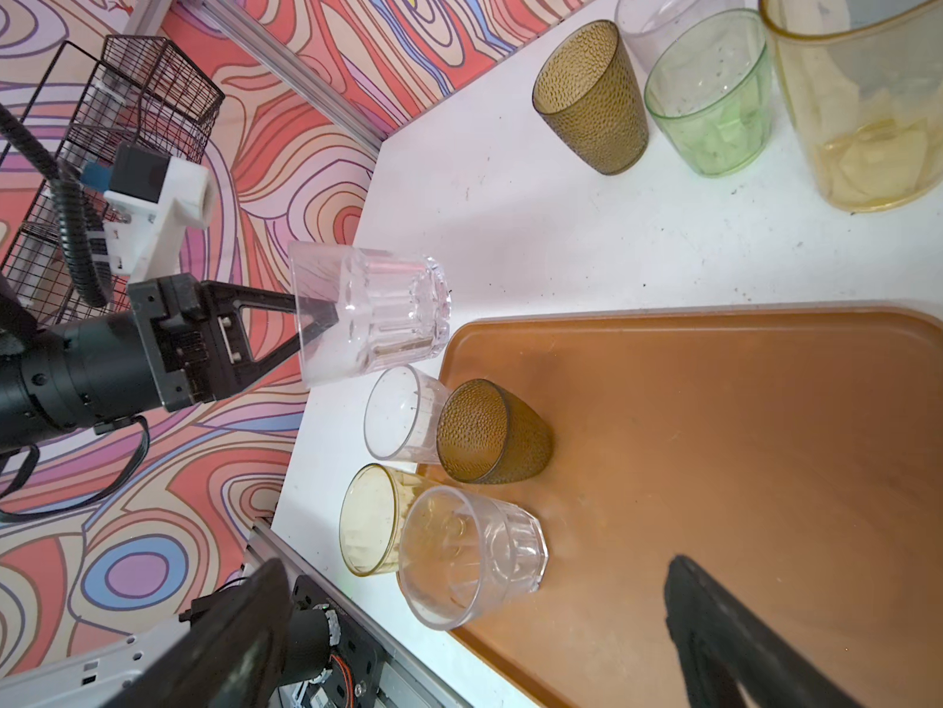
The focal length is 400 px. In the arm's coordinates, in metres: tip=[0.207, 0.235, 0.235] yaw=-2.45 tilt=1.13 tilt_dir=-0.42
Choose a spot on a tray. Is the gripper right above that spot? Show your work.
Tray: at (770, 443)
Spot straight below the gripper: (712, 572)
Gap right in the picture ≈ 0.049 m
Gap up in the picture ≈ 0.064 m
Picture right, in the arm's axes = (cos(yaw), sin(yaw)) = (cos(-2.45), sin(-2.45)) = (-0.770, -0.638)
Picture up, in the arm's axes = (-sin(yaw), cos(yaw)) = (0.638, -0.770)
Move = gap right × picture right + gap up × picture up = 0.049 × (-0.770, -0.638) + 0.064 × (0.638, -0.770) = (0.003, -0.081) m
Target = tip + move = (0.207, 0.235) + (0.003, -0.081) = (0.210, 0.154) m
Distance to move = √(0.003² + (-0.081)²) = 0.081 m
Lined up (within 0.02 m)? 0.081 ≥ 0.02, so no
